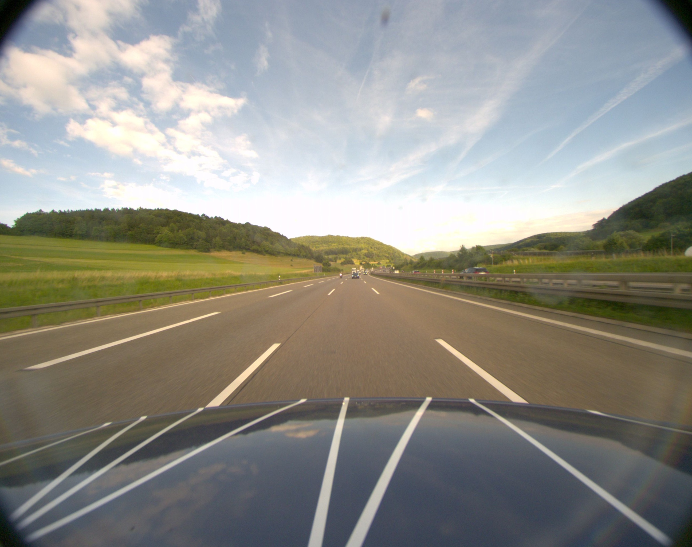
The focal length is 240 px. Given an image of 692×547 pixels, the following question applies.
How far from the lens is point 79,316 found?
1084 centimetres

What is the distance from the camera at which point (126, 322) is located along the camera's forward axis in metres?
9.20

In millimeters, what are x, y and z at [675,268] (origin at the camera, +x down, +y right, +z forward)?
(-645, 28183, 20860)

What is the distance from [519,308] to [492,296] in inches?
105

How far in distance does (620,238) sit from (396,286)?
6957 centimetres

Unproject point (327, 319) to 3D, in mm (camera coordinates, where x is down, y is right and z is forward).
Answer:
(1551, -711, 8831)

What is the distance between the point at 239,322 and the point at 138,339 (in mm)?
2720

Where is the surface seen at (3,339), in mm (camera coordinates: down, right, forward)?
(1875, -10213, 7221)

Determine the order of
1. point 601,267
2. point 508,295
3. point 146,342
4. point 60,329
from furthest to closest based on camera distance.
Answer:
1. point 601,267
2. point 508,295
3. point 60,329
4. point 146,342

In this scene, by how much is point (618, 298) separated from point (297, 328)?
879 cm

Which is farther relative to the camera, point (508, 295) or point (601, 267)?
point (601, 267)

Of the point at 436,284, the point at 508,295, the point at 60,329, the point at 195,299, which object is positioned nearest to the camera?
the point at 60,329

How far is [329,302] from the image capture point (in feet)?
44.0

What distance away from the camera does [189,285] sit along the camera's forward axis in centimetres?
2466

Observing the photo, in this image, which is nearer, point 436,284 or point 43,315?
point 43,315

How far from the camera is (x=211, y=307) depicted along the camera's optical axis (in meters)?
12.8

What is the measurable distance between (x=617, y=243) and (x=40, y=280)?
98.1 meters

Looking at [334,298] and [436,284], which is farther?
[436,284]

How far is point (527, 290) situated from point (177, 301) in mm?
19428

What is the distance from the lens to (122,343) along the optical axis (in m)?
6.28

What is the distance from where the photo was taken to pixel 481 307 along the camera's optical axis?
10234 mm

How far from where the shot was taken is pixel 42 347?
6.14 meters

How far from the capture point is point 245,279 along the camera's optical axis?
3803 centimetres
